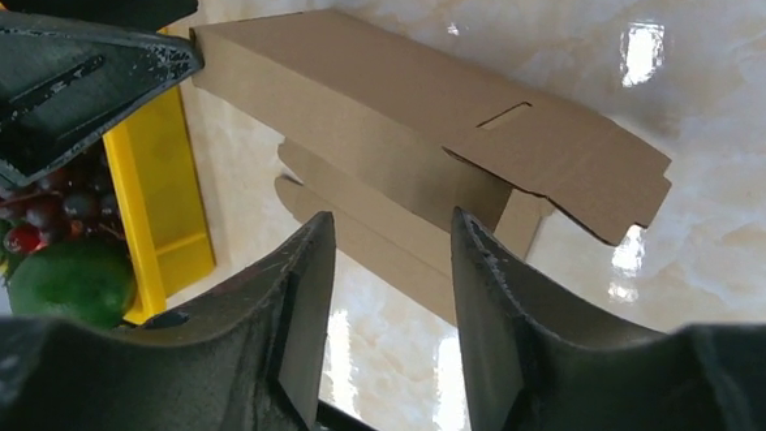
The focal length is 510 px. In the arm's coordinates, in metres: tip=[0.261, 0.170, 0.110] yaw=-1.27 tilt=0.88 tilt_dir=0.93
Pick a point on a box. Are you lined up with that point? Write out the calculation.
Box: at (404, 133)
Where the gripper would land if lowered vertically: (420, 208)
Error right in the picture ~ -0.006 m
Error up in the picture ~ 0.024 m
Picture right, in the arm's axes = (cos(yaw), sin(yaw)) = (cos(-1.27), sin(-1.27)) = (0.296, -0.955)
Picture up, in the arm's axes = (-sin(yaw), cos(yaw)) = (0.955, 0.296)
Move = error right * picture right + error up * picture up = -0.006 * (0.296, -0.955) + 0.024 * (0.955, 0.296) = (0.021, 0.013) m
Target = tip + move = (0.261, 0.170) + (0.021, 0.013) = (0.282, 0.183) m
Length of the move = sqrt(0.021**2 + 0.013**2) = 0.025 m
Lined up (within 0.02 m)? 0.025 >= 0.02, so no
